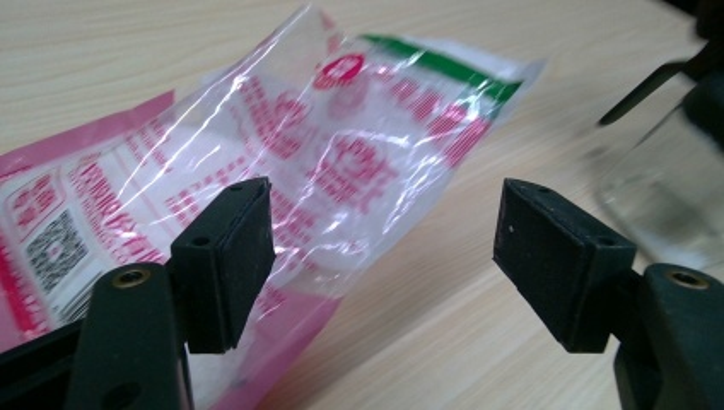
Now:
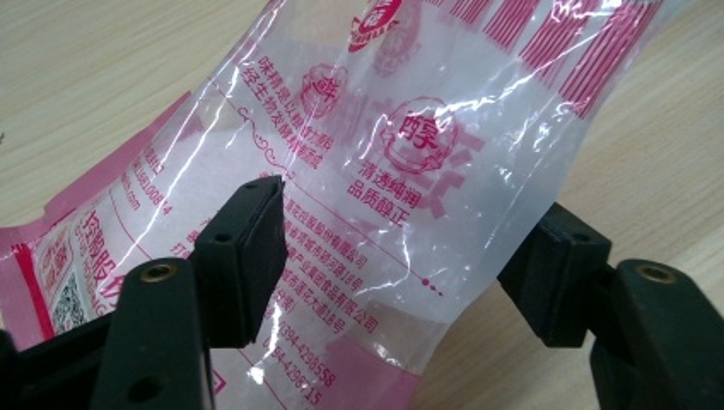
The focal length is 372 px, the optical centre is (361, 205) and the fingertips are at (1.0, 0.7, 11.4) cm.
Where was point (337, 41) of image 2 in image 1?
[305, 76]
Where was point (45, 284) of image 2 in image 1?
[16, 221]
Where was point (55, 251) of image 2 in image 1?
[36, 193]
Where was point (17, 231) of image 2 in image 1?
out of view
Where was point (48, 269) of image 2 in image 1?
[24, 207]
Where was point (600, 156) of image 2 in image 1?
[455, 197]
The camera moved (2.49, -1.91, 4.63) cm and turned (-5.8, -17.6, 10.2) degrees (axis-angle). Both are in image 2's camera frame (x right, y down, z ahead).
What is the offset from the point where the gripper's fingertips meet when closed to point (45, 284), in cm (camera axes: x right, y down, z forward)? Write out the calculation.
Match in image 1: (16, 221)
Lens distortion: small
Corrected for the turn = (16, 221) rotated by (5.8, 17.6, -10.2) degrees = (190, 224)
Disparity in x = 190 − 45 = 145 px
Pixels from centre = 190 − 361 = -171 px
Depth = (focal length × move right − pixels from centre × move ahead) / disparity = (372 × 2.49 − (-171) × 4.63) / 145 = (926.28 − (-791.73)) / 145 = 1718.01 / 145 = 11.8 cm
Right of the camera = (x − centre x) × depth / focal length = (45 − 361) × 11.8 / 372 = -10.0 cm
Down from the camera = (y − centre y) × depth / focal length = (284 − 205) × 11.8 / 372 = 2.5 cm
From the fingertips = (right, down, depth) − fingertips = (-10.0, 2.5, 11.8) − (1.0, 0.7, 11.4) = (-11.0, 1.8, 0.4) cm
Between the fingers? no
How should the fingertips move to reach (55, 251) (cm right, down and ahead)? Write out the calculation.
Match in image 1: (36, 193)
Lens distortion: small
Corrected for the turn = (36, 193) rotated by (5.8, 17.6, -10.2) degrees = (198, 199)
Disparity in x = 198 − 55 = 143 px
Pixels from centre = 198 − 361 = -163 px
Depth = (focal length × move right − pixels from centre × move ahead) / disparity = (372 × 2.49 − (-163) × 4.63) / 143 = (926.28 − (-754.69)) / 143 = 1680.97 / 143 = 11.8 cm
Right of the camera = (x − centre x) × depth / focal length = (55 − 361) × 11.8 / 372 = -9.7 cm
Down from the camera = (y − centre y) × depth / focal length = (251 − 205) × 11.8 / 372 = 1.5 cm
From the fingertips = (right, down, depth) − fingertips = (-9.7, 1.5, 11.8) − (1.0, 0.7, 11.4) = (-10.7, 0.8, 0.4) cm
Between the fingers? no
